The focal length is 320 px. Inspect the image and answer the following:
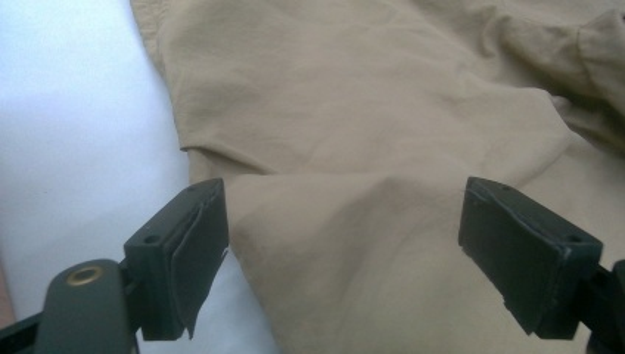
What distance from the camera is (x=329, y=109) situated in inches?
7.77

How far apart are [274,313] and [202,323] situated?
0.120 feet

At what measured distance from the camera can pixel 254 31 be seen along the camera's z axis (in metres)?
0.213

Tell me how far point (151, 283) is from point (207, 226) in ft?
0.068

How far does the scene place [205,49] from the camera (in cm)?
19.6

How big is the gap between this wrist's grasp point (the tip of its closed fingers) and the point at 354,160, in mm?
72

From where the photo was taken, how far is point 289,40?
0.221 m

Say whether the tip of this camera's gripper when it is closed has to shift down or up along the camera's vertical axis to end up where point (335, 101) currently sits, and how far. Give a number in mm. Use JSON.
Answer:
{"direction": "up", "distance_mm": 56}

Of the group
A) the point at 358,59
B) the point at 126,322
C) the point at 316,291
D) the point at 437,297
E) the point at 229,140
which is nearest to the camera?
the point at 126,322

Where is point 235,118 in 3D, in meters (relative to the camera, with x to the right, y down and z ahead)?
(-0.044, -0.033, 0.179)

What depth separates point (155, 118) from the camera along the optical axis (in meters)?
0.177

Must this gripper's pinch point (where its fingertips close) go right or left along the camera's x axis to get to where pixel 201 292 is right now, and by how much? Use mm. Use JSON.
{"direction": "left", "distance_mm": 37}

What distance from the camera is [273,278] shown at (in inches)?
4.74

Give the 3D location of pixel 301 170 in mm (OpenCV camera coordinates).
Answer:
(-6, -4, 174)

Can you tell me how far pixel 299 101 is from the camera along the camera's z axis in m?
0.197

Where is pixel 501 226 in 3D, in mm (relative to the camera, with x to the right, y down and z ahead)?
(47, 12, 79)

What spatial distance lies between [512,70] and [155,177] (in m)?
0.256

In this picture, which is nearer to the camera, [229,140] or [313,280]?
[313,280]

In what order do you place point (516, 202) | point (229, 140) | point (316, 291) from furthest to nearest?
point (229, 140) > point (316, 291) > point (516, 202)

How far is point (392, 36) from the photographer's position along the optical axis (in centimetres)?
24.8

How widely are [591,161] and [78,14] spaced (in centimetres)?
35.0

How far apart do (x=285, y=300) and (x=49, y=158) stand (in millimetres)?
136

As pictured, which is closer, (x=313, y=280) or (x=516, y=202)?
(x=516, y=202)

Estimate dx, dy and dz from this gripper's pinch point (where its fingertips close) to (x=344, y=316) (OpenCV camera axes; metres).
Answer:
(0.003, 0.047, 0.010)

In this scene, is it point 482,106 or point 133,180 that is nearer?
point 133,180

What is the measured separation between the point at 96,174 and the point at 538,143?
0.252 meters

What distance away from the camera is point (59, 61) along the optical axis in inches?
7.30
